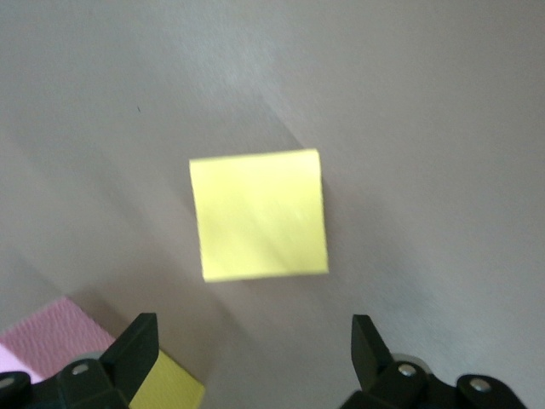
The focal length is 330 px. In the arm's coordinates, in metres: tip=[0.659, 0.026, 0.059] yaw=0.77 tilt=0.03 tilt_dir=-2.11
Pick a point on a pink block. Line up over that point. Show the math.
Pink block: pixel (57, 334)
Where the gripper would land: (262, 289)
Error right in the image ≈ -0.128 m
Error up in the image ≈ -0.018 m
Image right, in the arm's axes = (cos(yaw), sin(yaw)) = (cos(0.77), sin(0.77)) = (0.718, 0.696)
Image up, in the arm's axes = (-sin(yaw), cos(yaw)) = (-0.696, 0.718)
Move = error right × image right + error up × image up = -0.128 × (0.718, 0.696) + (-0.018) × (-0.696, 0.718) = (-0.079, -0.102) m
Goal = tip + move = (0.659, 0.026) + (-0.079, -0.102) = (0.580, -0.076) m
Length of the move = √((-0.079)² + (-0.102)²) = 0.129 m
Lined up before the move (within 0.02 m)? 0.129 ≥ 0.02, so no
